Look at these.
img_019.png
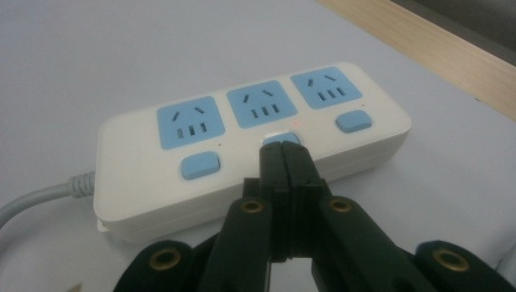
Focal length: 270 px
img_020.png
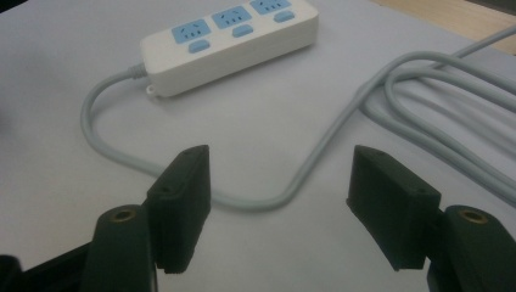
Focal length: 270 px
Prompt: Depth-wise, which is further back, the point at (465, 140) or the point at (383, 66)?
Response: the point at (383, 66)

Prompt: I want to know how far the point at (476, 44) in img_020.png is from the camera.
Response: 23.1 cm

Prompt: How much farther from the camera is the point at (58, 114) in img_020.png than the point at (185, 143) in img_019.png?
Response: 12.3 cm

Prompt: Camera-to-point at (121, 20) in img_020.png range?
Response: 33.4 cm

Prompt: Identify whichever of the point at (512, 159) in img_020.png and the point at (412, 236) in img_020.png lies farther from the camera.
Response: the point at (512, 159) in img_020.png

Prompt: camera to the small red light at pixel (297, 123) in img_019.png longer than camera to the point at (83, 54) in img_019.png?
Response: no

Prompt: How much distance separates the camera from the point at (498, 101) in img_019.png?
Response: 21.5 cm

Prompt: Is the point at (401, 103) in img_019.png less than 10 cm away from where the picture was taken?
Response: no

